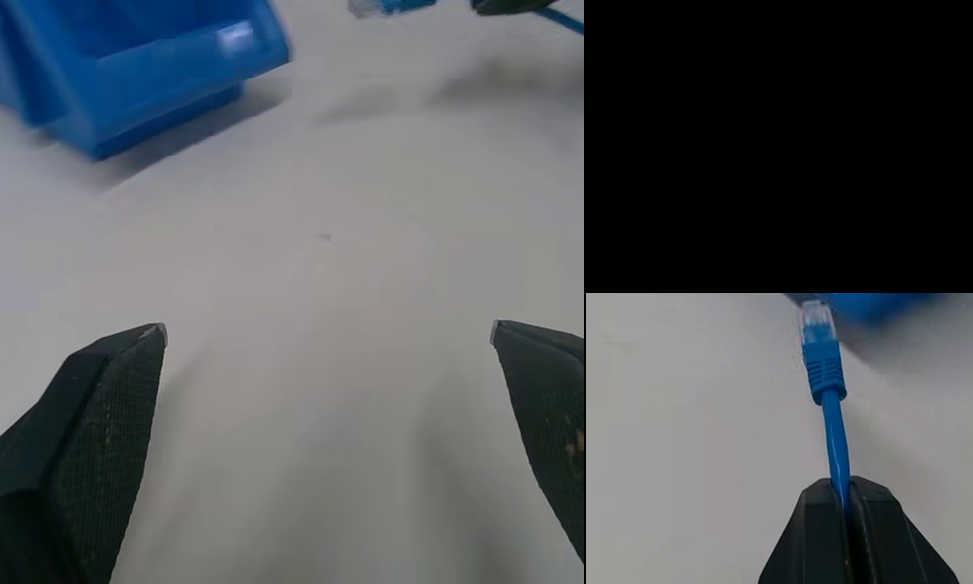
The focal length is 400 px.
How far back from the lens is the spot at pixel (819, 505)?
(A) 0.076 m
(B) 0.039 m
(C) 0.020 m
A
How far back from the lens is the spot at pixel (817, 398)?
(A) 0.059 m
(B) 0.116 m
B
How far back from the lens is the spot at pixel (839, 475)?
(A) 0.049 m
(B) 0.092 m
B
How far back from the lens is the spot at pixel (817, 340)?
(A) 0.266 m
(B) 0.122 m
B
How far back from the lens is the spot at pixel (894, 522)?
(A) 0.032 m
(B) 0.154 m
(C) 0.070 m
C
